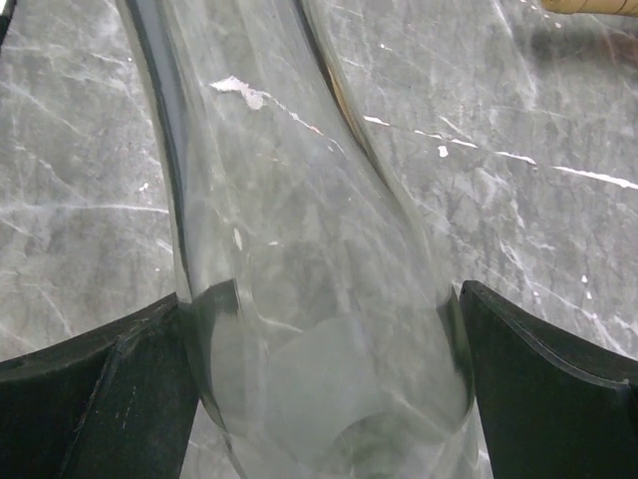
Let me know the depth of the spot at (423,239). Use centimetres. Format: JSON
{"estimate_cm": 25.5}
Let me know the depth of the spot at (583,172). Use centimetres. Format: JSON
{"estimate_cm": 27.0}
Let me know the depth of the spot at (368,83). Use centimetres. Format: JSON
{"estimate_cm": 26.4}
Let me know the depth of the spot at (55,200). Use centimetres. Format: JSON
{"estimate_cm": 24.1}
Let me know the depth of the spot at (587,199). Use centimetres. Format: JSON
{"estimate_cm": 26.8}
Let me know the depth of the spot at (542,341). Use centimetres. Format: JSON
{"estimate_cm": 8.7}
